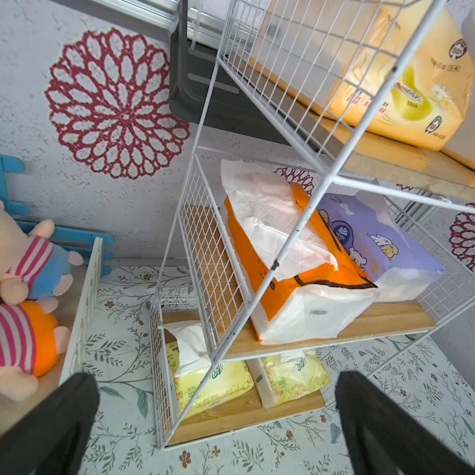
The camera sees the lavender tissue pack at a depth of 28.2 cm.
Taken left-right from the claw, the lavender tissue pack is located 18.9 cm to the right.
